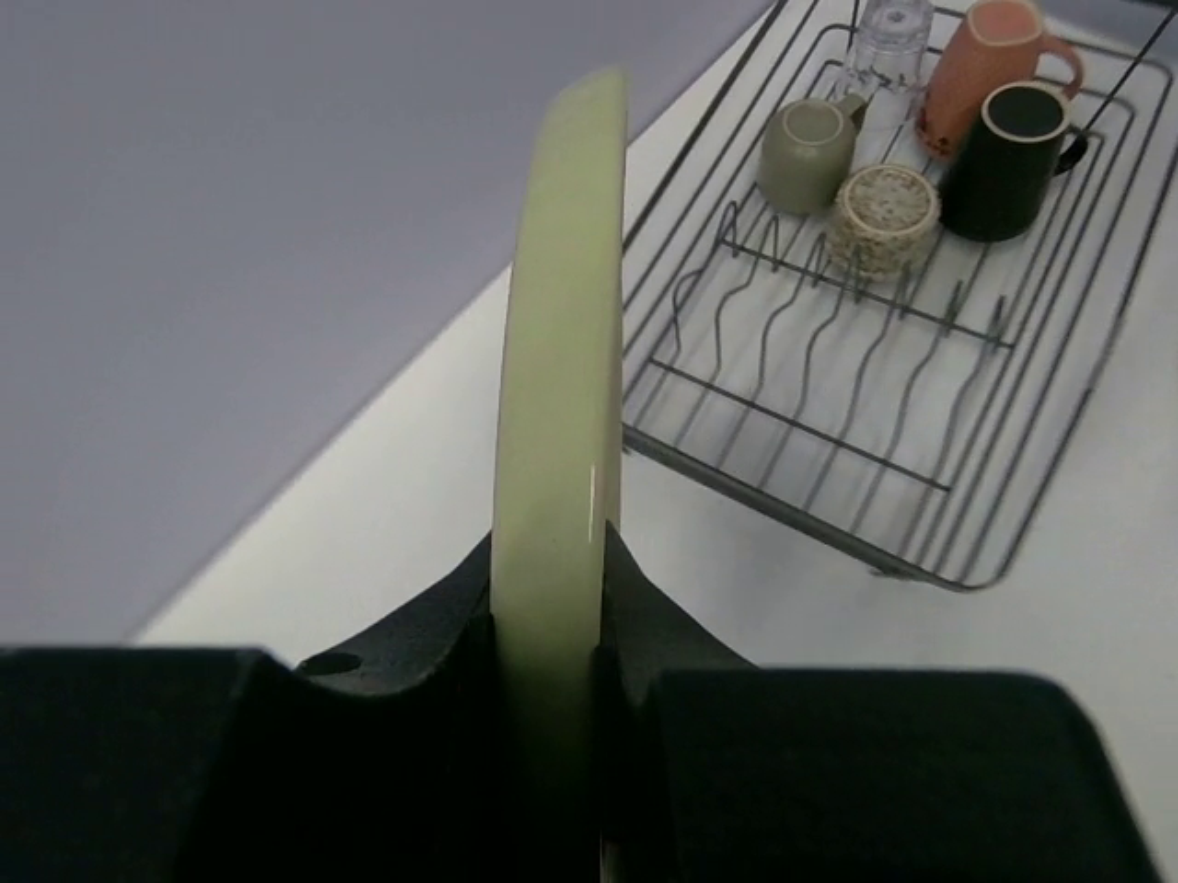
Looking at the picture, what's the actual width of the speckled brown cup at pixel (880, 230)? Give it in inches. I'd say 3 inches.
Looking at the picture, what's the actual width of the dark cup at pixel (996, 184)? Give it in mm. I'd put it at 62 millimetres.
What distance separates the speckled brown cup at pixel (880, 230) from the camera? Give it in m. 0.46 metres or so.
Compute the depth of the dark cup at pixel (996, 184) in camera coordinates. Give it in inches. Roughly 18 inches from the viewpoint.
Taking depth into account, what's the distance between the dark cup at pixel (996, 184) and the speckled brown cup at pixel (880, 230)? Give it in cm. I'd say 8 centimetres.
